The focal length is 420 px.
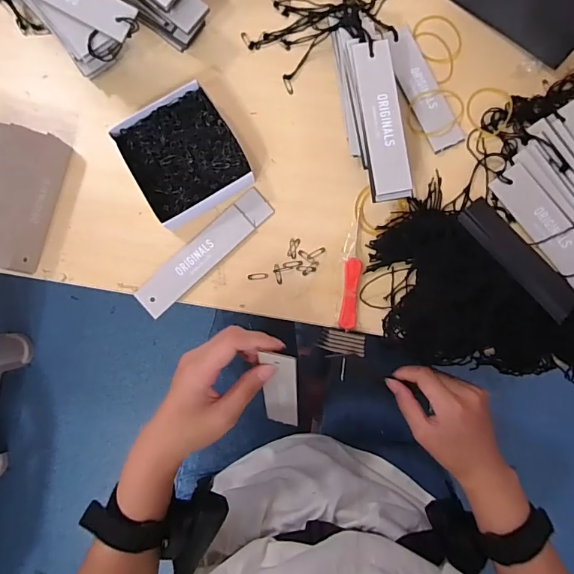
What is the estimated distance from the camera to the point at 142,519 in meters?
0.343

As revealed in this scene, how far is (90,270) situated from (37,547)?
1.094 m

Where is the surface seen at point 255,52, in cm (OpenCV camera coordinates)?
(-3.1, -23.1, 41.3)

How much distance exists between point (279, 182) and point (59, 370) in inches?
40.59

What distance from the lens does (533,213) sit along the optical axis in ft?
1.257

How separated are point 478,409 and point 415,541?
15.7cm

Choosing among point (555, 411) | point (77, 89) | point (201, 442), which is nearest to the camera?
point (201, 442)

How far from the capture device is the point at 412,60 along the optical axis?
15.88 inches

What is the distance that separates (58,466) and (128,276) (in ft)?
3.269

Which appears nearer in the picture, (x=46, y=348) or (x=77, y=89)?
(x=77, y=89)

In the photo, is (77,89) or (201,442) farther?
(77,89)

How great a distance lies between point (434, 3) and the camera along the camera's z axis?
1.353 feet

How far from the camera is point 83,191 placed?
407mm

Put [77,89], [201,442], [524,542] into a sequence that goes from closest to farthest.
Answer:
[201,442] < [524,542] < [77,89]

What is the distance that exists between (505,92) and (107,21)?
0.364 m

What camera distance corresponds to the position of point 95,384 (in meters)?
1.173

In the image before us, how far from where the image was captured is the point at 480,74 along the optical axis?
406mm

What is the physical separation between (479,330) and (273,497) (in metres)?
0.276

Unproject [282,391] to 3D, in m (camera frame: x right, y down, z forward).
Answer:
(-0.004, 0.094, 0.380)

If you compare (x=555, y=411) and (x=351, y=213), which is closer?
(x=351, y=213)

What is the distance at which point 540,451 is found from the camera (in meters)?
1.089

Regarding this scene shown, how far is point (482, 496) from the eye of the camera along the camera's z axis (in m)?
0.383

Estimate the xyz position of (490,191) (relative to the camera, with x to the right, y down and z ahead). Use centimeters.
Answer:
(19.1, -9.0, 39.5)
